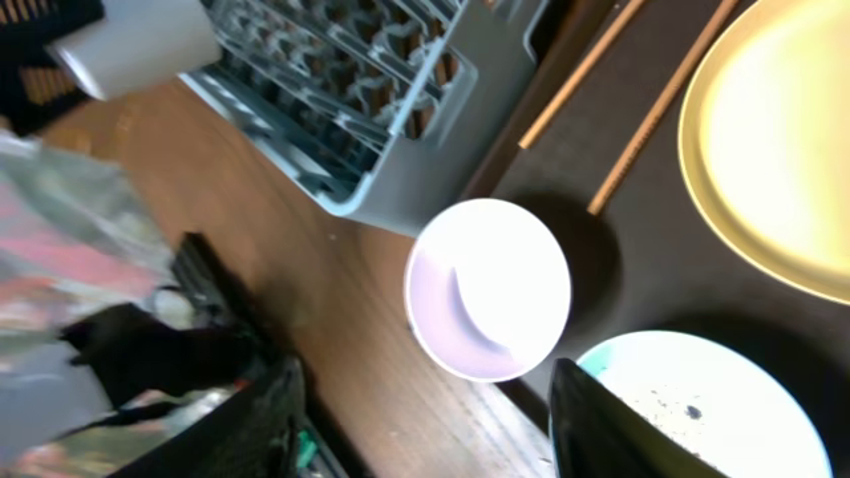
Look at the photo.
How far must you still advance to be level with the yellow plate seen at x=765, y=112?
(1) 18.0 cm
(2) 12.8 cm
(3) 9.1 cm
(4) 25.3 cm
1
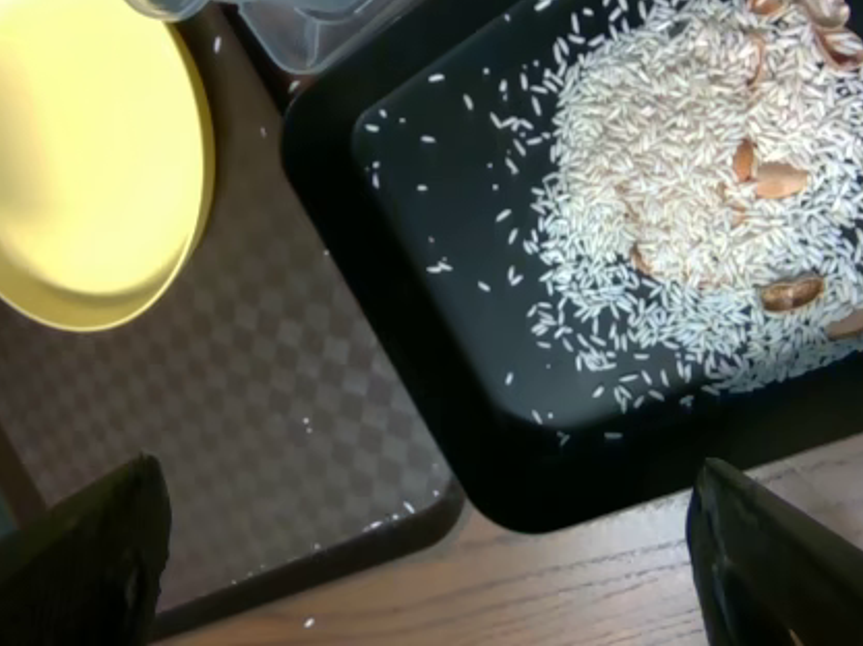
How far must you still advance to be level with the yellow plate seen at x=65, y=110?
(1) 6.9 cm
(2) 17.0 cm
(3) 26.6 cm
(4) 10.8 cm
3
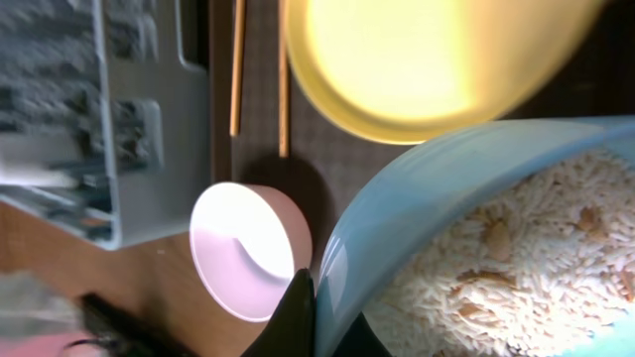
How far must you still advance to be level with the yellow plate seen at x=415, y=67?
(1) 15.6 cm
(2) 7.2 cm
1
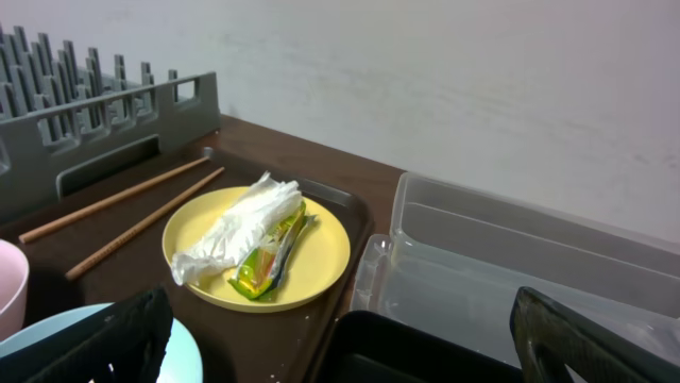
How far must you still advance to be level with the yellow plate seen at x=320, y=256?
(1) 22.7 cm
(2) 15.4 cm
1
